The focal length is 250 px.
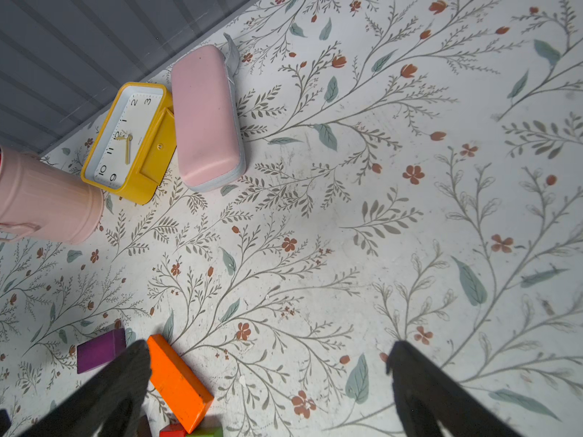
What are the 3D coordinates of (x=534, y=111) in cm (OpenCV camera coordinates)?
(20.0, -8.2, 21.7)

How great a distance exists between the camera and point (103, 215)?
33.5cm

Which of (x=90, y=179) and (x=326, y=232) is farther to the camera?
(x=90, y=179)

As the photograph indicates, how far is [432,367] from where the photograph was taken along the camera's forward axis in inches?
3.18

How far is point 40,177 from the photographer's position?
0.269m

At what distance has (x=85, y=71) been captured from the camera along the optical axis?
0.374 metres

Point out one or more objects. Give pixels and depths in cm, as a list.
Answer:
- pink pen cup (36,196): 26.2 cm
- pale pink case (205,117): 26.4 cm
- yellow clock (131,140): 31.1 cm

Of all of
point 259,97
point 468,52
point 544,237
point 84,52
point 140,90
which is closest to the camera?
point 544,237

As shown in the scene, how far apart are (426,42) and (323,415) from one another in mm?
344

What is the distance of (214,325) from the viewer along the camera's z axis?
0.248 meters

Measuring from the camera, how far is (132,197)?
0.295 m

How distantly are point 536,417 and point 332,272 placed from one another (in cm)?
15.2

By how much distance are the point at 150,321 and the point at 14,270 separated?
11.91 inches

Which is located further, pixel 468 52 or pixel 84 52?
pixel 84 52

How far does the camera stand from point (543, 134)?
0.211 meters

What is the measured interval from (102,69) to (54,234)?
264mm

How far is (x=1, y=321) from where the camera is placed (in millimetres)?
342

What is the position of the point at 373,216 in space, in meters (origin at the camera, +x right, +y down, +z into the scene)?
(0.074, -0.002, 0.232)
